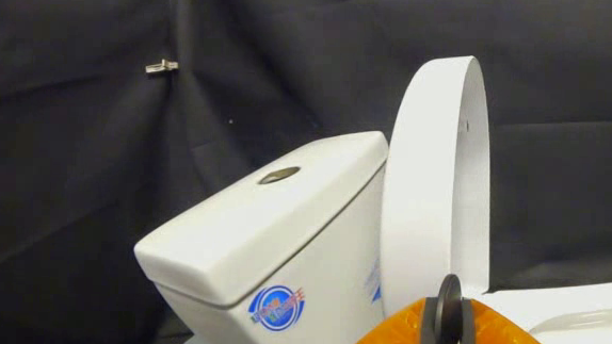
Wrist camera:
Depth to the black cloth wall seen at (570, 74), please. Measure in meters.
0.572
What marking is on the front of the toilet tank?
A round blue sticker with red lettering
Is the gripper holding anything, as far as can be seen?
No object can be seen in the gripper, though it is only partly in view.
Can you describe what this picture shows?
A white toilet with its lid raised stands in front of a dark cloth backdrop, with part of an orange and black gripper at the bottom edge.
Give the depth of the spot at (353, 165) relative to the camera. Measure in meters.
0.343
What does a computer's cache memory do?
Stores frequently used data for quick access
